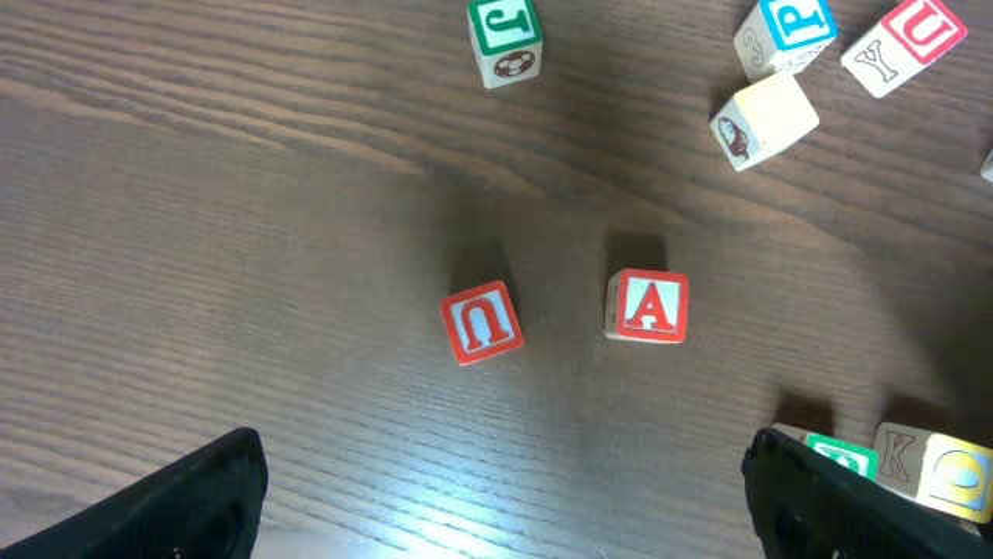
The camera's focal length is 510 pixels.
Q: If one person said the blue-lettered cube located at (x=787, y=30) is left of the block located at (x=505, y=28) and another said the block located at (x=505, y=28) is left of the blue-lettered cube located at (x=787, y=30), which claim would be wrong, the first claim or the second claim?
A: the first claim
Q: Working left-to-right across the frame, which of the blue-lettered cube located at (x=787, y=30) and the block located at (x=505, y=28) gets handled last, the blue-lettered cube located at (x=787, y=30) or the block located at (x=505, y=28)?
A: the blue-lettered cube
